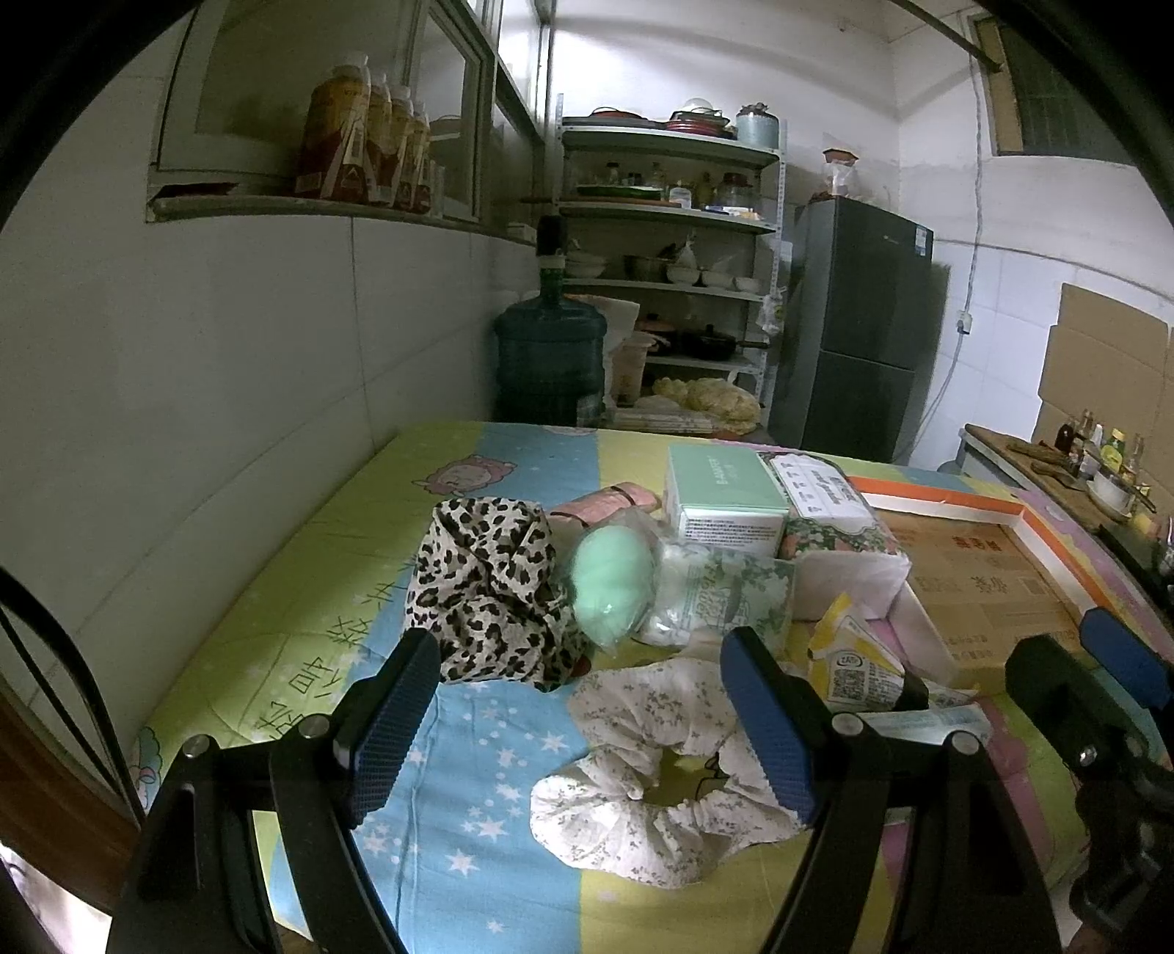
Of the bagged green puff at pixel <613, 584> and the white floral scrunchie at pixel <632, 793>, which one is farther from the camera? bagged green puff
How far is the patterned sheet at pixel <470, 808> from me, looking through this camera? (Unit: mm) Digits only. 154
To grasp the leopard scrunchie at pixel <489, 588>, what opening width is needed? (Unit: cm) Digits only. 7
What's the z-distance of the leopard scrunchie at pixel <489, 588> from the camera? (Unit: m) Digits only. 0.19
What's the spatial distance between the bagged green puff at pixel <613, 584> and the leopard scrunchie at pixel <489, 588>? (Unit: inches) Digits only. 2
